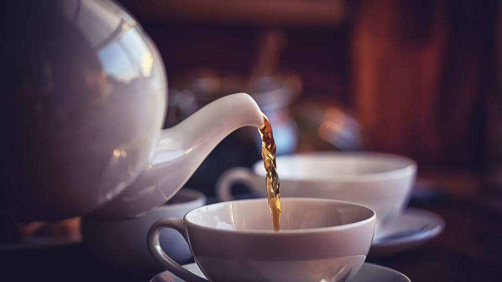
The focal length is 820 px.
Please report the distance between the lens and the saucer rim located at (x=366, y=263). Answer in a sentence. The z-distance from the camera to the saucer rim located at (x=366, y=263) is 43.3 cm.
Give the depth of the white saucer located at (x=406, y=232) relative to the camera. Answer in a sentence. The white saucer located at (x=406, y=232) has a depth from the camera of 54.5 cm.
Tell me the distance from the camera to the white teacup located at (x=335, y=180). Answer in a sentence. Relative to the camera, the white teacup located at (x=335, y=180) sits at a depth of 52.9 cm.
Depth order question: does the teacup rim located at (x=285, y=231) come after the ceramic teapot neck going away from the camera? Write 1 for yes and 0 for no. 0
